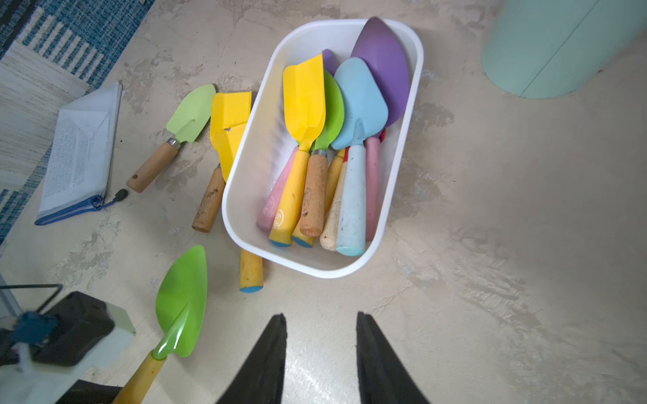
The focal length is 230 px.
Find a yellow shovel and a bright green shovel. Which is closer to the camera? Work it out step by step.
Yellow shovel: at (304, 98), depth ≈ 26.5 cm
Bright green shovel: at (180, 302), depth ≈ 22.3 cm
Compare the depths: 22.3 < 26.5
Closer: bright green shovel
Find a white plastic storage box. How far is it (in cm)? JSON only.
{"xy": [268, 143], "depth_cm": 27.3}
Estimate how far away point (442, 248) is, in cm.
23.2
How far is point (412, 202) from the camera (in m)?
0.249
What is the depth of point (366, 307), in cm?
23.8
